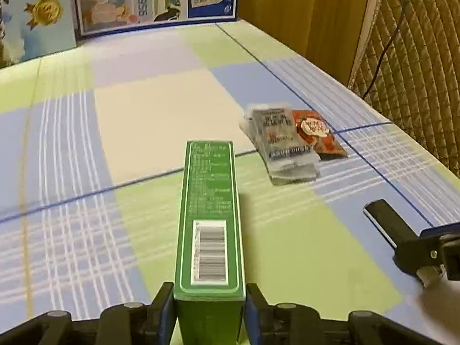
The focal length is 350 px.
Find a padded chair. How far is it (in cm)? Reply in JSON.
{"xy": [449, 64], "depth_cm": 57.5}
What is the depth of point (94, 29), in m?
0.493
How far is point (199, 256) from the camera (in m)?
0.149
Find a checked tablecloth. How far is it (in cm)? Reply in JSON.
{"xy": [72, 199], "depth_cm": 25.6}
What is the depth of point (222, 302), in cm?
13.6
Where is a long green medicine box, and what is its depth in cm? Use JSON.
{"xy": [210, 209], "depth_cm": 17.0}
